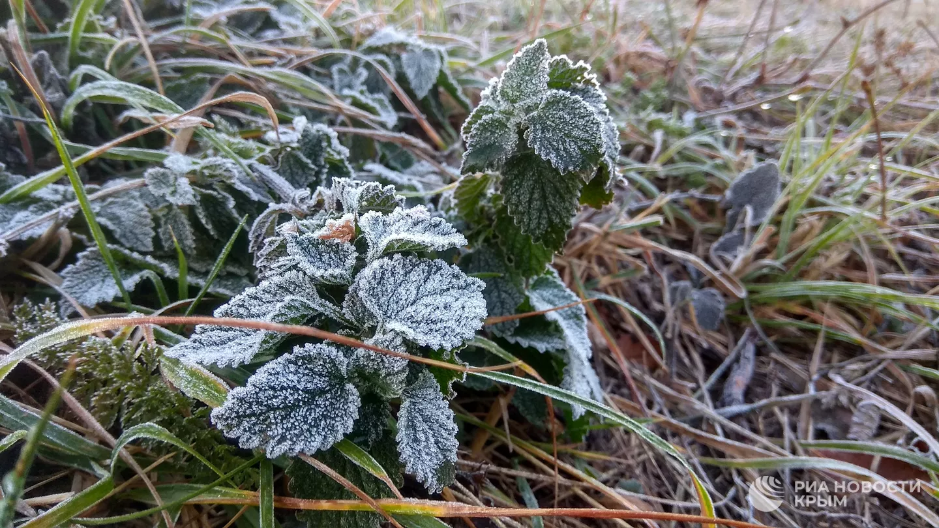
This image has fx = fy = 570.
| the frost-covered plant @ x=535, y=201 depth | 0.180 m |
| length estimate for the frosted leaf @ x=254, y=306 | 0.043 m |
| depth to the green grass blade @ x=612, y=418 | 0.171 m |
